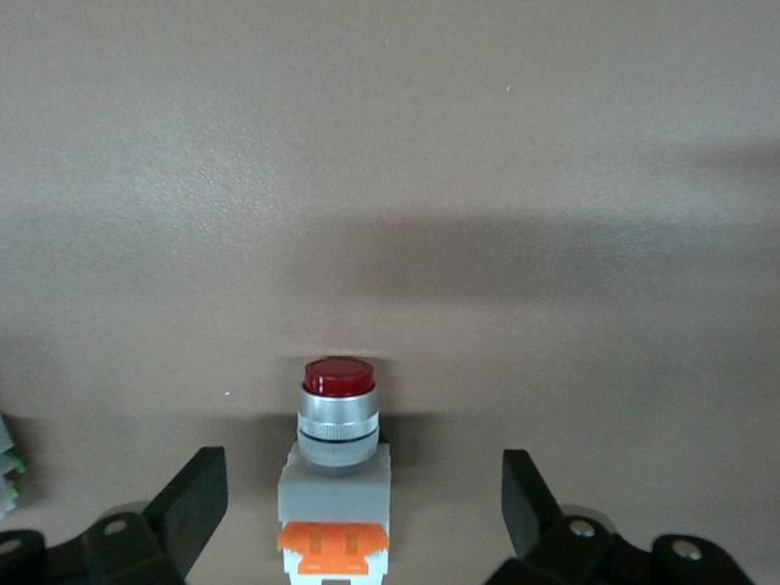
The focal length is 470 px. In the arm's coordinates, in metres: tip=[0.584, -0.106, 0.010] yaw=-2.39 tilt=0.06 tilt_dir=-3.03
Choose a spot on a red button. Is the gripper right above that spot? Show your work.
Red button: pixel (338, 453)
Where the gripper would land: (364, 476)
Gap right in the picture ≈ -0.007 m
Gap up in the picture ≈ 0.012 m
Picture right, in the arm's axes = (cos(yaw), sin(yaw)) = (cos(-2.39), sin(-2.39)) = (-0.731, -0.683)
Picture up, in the arm's axes = (-sin(yaw), cos(yaw)) = (0.683, -0.731)
Move = gap right × picture right + gap up × picture up = -0.007 × (-0.731, -0.683) + 0.012 × (0.683, -0.731) = (0.013, -0.004) m
New position = tip + move = (0.584, -0.106) + (0.013, -0.004) = (0.597, -0.110) m
Length of the move = √(0.013² + (-0.004)²) = 0.014 m
Lined up (within 0.02 m)? 0.014 < 0.02, so yes
